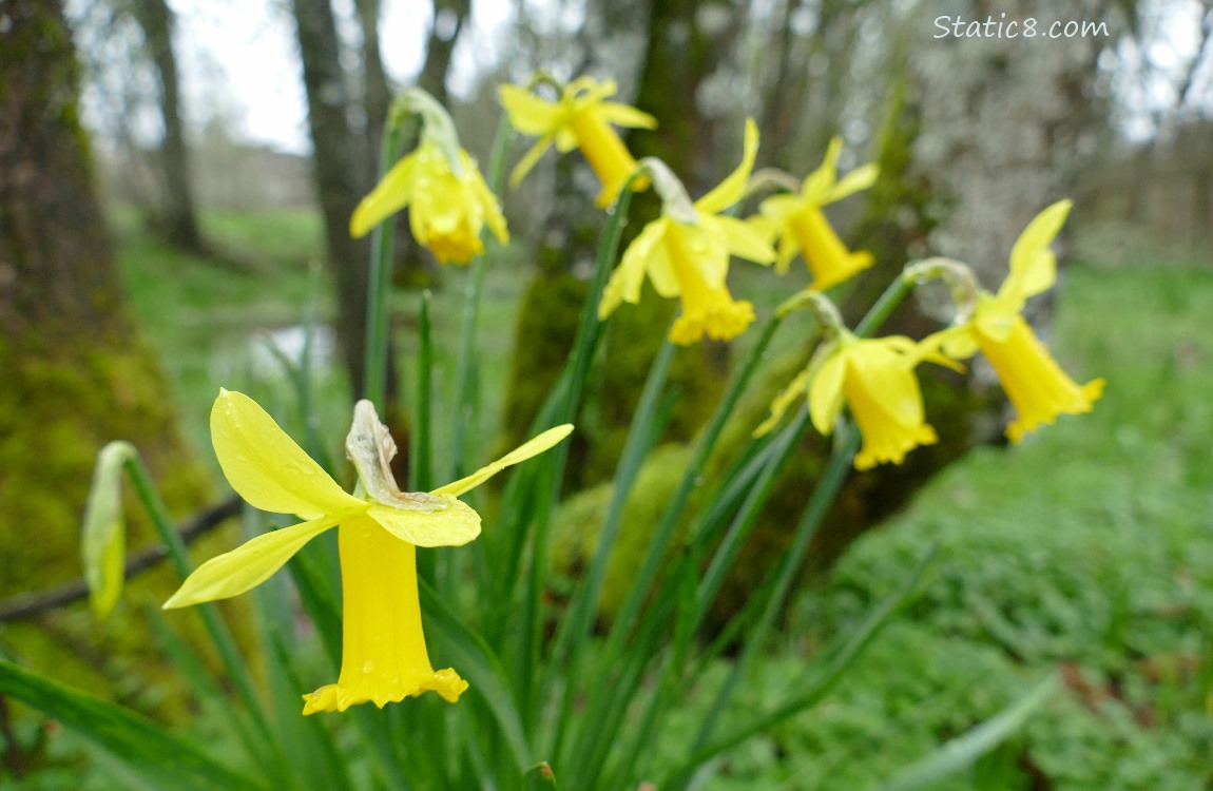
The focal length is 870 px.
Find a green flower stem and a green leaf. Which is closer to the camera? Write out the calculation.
Green flower stem: pixel (808, 519), depth ≈ 25.1 cm
Green leaf: pixel (477, 670), depth ≈ 16.9 cm
Compare the depths: 16.9 < 25.1
Closer to the camera: green leaf
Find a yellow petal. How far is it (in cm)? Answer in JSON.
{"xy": [247, 564], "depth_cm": 14.6}
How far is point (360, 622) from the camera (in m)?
0.158
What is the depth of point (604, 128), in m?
0.263
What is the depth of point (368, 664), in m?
0.156
